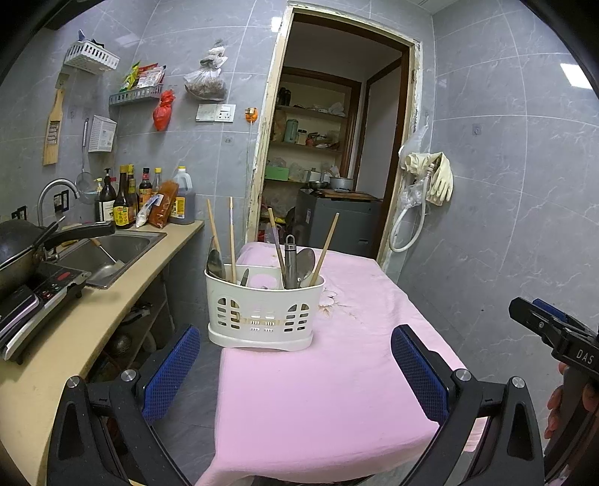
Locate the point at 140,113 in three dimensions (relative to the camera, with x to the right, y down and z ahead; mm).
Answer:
(-734, -698, 731)

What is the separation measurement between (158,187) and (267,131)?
1.806 feet

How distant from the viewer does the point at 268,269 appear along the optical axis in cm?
38.7

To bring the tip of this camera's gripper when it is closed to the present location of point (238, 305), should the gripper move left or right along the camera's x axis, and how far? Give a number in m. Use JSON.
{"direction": "left", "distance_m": 0.084}

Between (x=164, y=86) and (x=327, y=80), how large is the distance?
5.583 ft

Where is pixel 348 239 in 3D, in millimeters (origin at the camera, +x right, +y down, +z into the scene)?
(355, -141, 1521)

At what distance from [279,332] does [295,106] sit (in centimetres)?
225.6

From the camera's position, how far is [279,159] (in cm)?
212.9

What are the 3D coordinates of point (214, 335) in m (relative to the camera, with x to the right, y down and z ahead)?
(-0.138, 0.127, 0.358)

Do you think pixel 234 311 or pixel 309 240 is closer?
pixel 234 311

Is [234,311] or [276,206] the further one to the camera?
[276,206]

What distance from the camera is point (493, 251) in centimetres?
59.6

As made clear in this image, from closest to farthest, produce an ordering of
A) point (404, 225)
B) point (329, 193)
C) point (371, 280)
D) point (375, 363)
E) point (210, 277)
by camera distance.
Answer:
point (210, 277), point (375, 363), point (371, 280), point (404, 225), point (329, 193)

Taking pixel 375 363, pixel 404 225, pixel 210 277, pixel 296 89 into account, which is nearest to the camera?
pixel 210 277

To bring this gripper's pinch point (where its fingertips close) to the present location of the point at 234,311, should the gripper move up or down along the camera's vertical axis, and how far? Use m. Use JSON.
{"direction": "down", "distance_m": 0.042}

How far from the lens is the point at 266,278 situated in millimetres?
399

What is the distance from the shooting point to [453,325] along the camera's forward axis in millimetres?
764

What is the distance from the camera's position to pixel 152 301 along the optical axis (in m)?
0.923

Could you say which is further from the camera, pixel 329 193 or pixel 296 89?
pixel 296 89

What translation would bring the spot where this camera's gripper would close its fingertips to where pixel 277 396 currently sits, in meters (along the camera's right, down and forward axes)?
(-0.026, 0.158, 0.155)

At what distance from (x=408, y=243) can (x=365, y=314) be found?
807 mm

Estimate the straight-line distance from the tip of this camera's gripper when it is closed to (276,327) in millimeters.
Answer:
232

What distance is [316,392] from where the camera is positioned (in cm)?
30.2

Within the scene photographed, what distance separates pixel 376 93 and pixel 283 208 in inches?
56.89

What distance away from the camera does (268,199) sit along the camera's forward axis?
7.286 feet

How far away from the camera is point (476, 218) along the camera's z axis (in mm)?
682

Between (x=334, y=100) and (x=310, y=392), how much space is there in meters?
2.515
